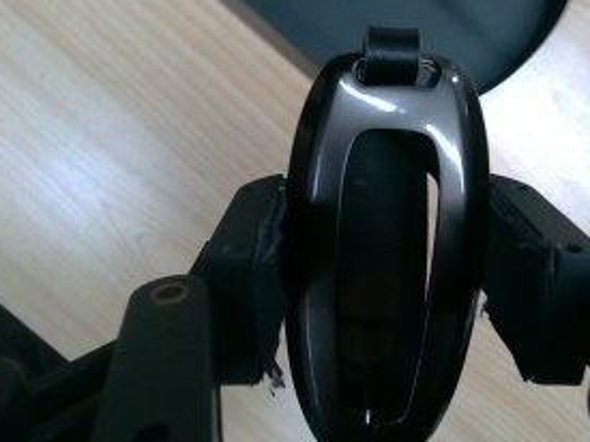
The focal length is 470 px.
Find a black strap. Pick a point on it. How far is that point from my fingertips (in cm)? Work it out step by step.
Where the fingertips would meet: pixel (377, 220), depth ≈ 11.2 cm
Black strap: pixel (389, 67), depth ≈ 8.8 cm
Forward = object depth - fingertip depth = 8.8 - 11.2 = -2.4 cm
Right of the fingertips ≈ 0.0 cm
Down from the fingertips ≈ -3.1 cm
Distance = sqrt(forward^2 + right^2 + down^2) = sqrt((-2.4)^2 + 0.0^2 + (-3.1)^2) = 3.9 cm
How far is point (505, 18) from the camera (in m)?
0.264
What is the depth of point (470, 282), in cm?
9.4
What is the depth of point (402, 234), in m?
0.095
